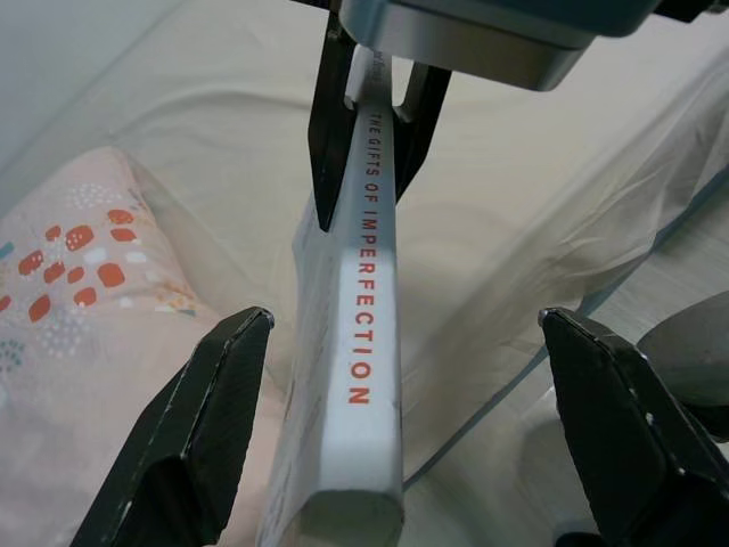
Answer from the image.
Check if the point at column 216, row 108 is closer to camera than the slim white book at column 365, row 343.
no
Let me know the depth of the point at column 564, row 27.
about 7.4 centimetres
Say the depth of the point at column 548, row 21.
about 7.3 centimetres
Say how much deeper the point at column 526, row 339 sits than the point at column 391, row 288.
about 42.7 centimetres
